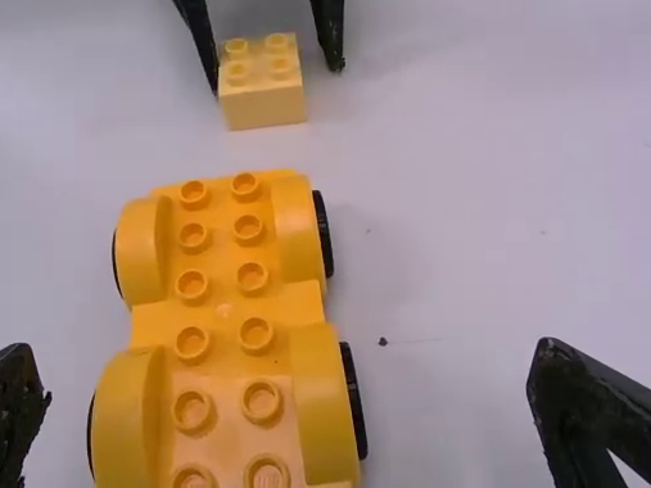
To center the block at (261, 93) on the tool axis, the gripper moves 0.9 centimetres left and 2.2 centimetres up.
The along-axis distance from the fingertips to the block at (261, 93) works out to 11.5 centimetres.
